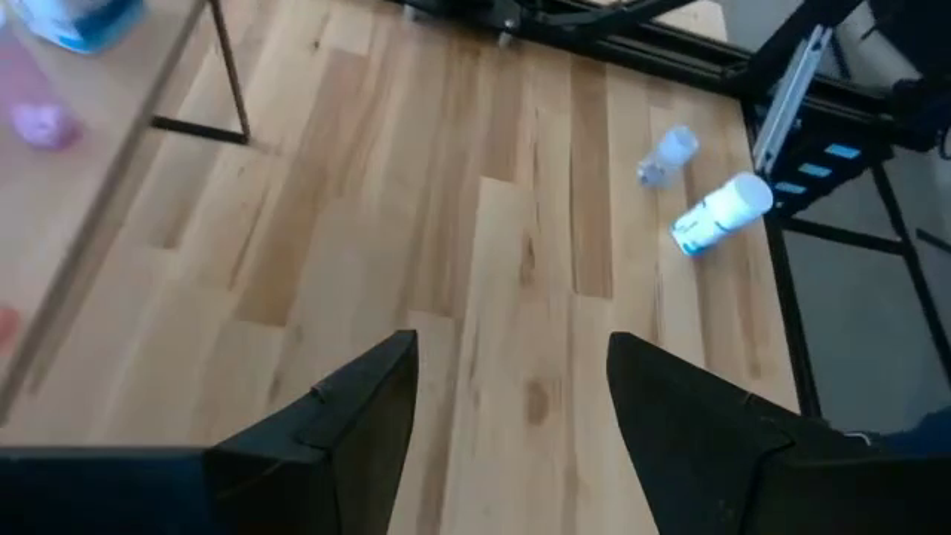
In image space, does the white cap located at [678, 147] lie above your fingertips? Yes.
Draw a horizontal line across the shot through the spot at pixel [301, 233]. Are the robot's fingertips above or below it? Below.
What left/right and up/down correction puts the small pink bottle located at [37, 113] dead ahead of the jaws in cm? 20.4 centimeters left; 4.9 centimeters up.
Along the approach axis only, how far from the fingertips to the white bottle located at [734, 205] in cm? 30.7 centimeters.
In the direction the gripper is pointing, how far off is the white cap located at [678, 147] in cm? 36.2 centimeters.
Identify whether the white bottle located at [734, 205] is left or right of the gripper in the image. Right.
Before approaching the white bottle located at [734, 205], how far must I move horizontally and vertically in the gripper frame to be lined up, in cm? 20.7 centimeters right; 3.1 centimeters down.
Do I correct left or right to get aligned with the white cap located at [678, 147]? Right.
